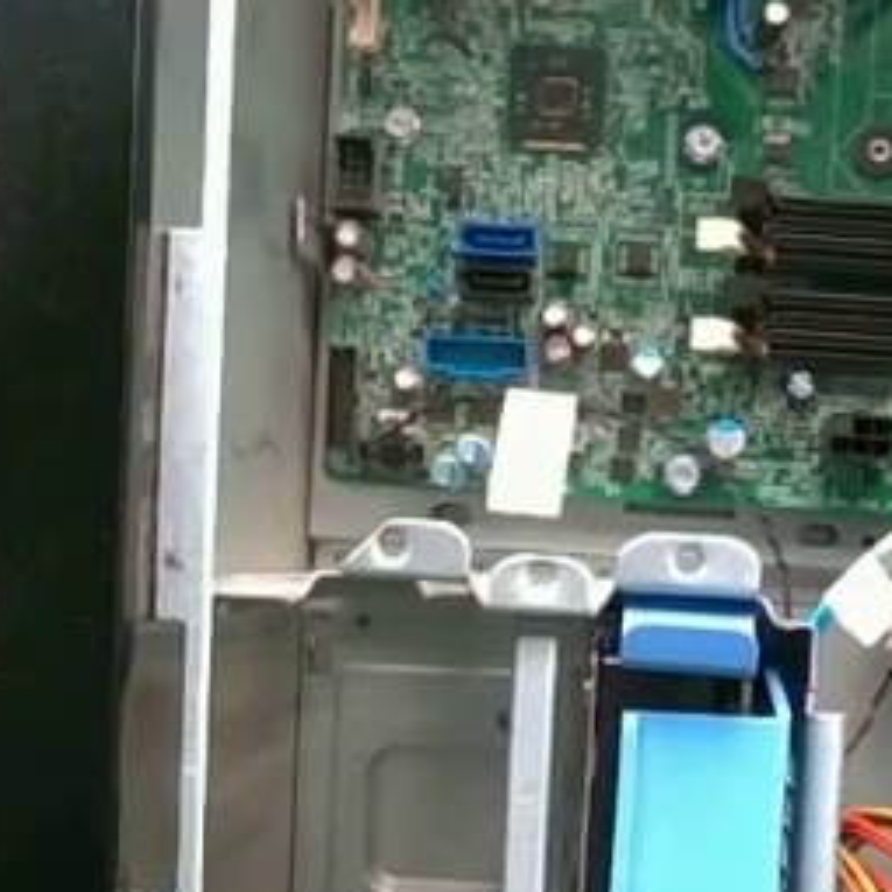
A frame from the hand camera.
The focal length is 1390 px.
What horizontal direction, left or right, takes the motherboard at (795,131) to the small square chip at (554,78) in this picture? Answer: left
Is the small square chip at (554,78) too wide for gripper fingers that max out at 9 mm? Answer: yep
